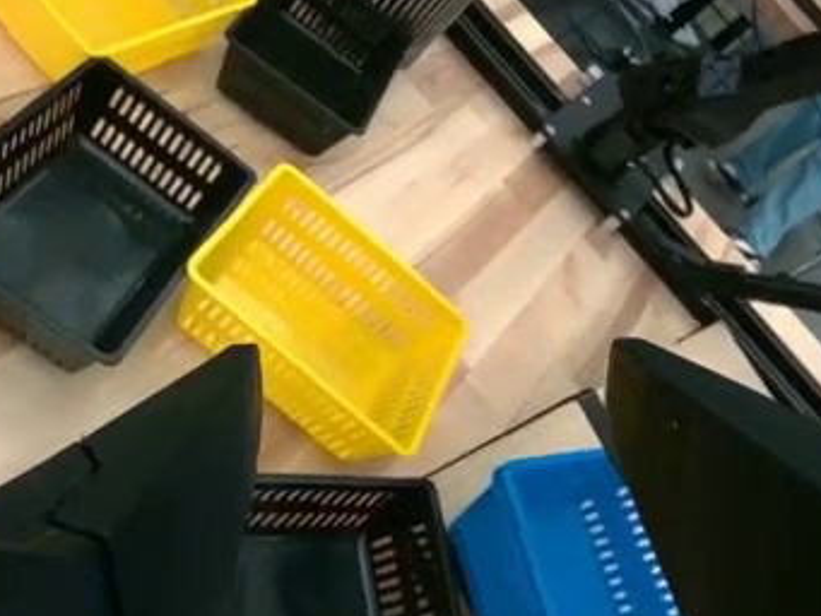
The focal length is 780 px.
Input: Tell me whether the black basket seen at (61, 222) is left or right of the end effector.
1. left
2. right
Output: 1. left
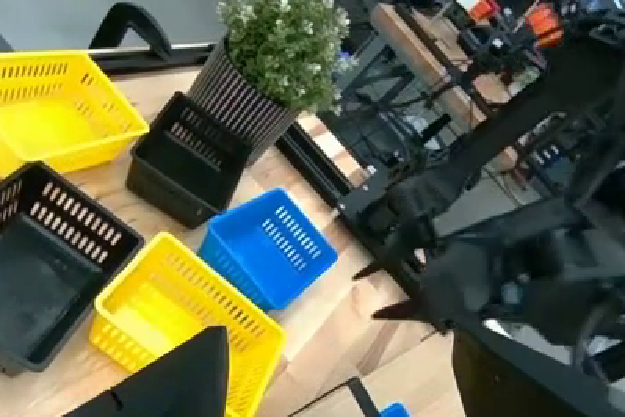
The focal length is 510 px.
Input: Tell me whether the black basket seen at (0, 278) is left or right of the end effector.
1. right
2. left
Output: 2. left
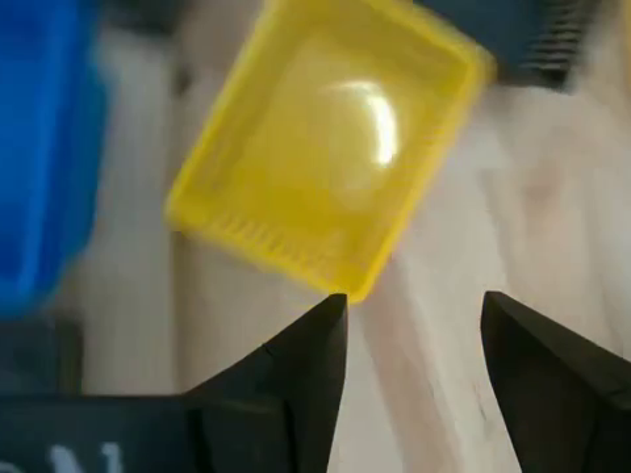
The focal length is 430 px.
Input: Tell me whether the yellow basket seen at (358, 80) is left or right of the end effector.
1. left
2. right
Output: 1. left
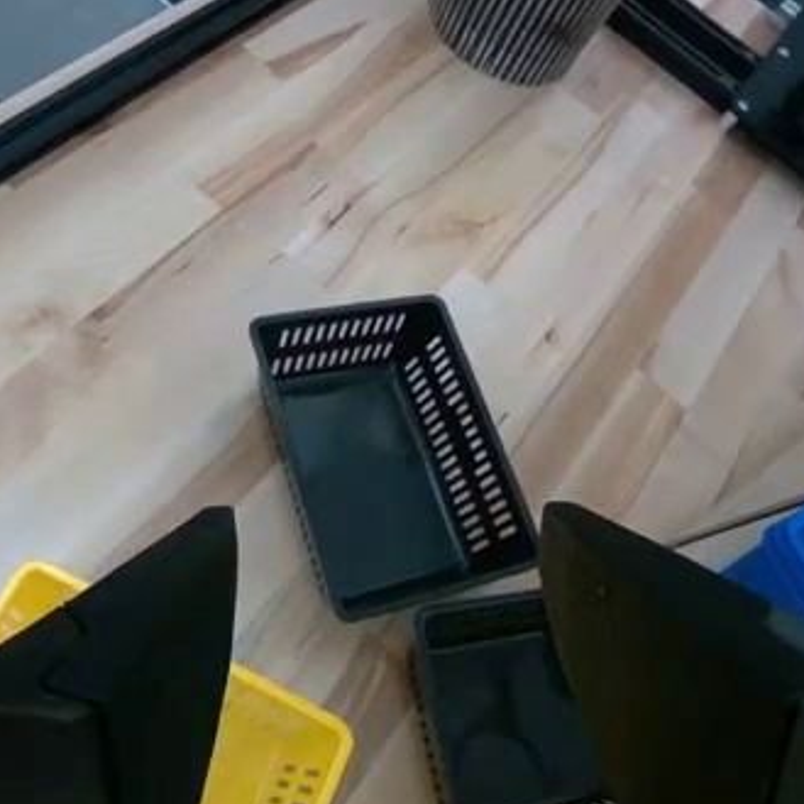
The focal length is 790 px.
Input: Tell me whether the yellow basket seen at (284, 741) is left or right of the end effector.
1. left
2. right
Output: 1. left
